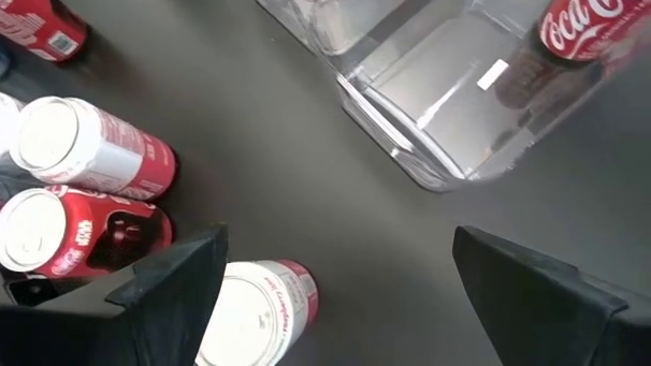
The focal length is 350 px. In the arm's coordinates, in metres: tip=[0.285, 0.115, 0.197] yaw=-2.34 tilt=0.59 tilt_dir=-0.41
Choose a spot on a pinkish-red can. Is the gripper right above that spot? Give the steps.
Pinkish-red can: pixel (262, 312)
Going straight down, the gripper lands at: (373, 239)
Gap right in the image ≈ -0.059 m
Gap up in the image ≈ -0.043 m
Image right, in the arm's axes = (cos(yaw), sin(yaw)) = (cos(-2.34), sin(-2.34)) = (-0.696, -0.718)
Image up, in the arm's axes = (-sin(yaw), cos(yaw)) = (0.718, -0.696)
Move = gap right × image right + gap up × image up = -0.059 × (-0.696, -0.718) + (-0.043) × (0.718, -0.696) = (0.010, 0.072) m
Target = tip + move = (0.285, 0.115) + (0.010, 0.072) = (0.295, 0.187) m
Distance to move = √(0.010² + 0.072²) = 0.073 m
Lined up (within 0.02 m)? 0.073 ≥ 0.02, so no
